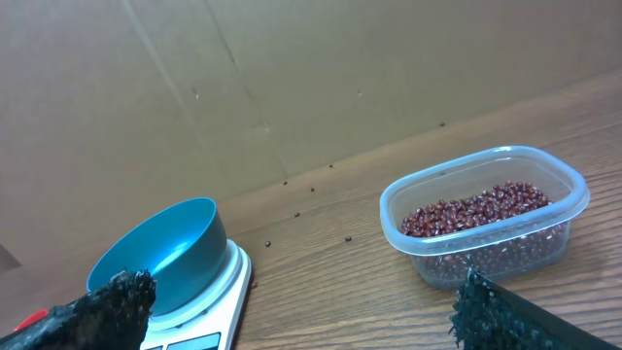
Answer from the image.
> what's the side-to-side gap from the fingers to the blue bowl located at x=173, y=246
Left 200 mm.
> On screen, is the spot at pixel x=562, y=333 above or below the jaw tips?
Below.
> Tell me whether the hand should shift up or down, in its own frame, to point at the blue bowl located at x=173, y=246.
Down.
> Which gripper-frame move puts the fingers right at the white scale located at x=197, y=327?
Left 122 mm, down 223 mm, forward 169 mm.
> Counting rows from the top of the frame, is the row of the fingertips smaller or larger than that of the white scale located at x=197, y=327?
Smaller.
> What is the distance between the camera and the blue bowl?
~460 mm.
